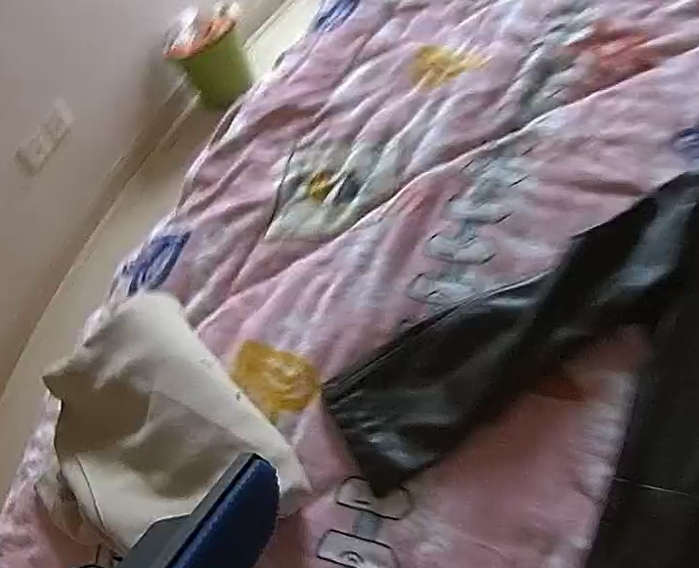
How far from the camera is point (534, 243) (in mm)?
665

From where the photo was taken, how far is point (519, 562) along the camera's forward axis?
494mm

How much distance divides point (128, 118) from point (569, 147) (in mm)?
1369

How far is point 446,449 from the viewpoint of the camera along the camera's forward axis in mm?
562

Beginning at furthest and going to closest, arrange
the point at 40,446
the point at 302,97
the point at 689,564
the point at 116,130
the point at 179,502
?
1. the point at 116,130
2. the point at 302,97
3. the point at 40,446
4. the point at 179,502
5. the point at 689,564

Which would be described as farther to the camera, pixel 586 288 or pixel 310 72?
pixel 310 72

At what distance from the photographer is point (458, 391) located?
1.914 ft

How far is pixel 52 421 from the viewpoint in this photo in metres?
0.714

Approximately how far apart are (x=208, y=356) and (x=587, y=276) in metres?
0.409

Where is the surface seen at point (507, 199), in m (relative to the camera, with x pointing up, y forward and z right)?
(0.103, 0.705, 0.190)

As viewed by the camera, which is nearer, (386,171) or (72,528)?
(72,528)

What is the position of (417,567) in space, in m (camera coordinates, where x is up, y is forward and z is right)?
(-0.267, 0.522, 0.052)

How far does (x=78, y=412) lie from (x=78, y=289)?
1.010m

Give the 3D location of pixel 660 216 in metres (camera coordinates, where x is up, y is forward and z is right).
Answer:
(0.077, 0.598, 0.340)

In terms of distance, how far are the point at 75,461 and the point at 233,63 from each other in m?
1.326

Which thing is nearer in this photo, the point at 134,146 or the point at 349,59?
the point at 349,59

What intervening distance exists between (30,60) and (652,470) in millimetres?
1576

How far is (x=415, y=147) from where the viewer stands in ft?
2.581

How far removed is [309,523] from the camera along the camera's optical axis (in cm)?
57.4

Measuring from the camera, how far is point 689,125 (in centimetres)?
68.6

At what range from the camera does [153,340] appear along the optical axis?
2.050ft

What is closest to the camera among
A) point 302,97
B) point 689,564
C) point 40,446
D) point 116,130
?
point 689,564
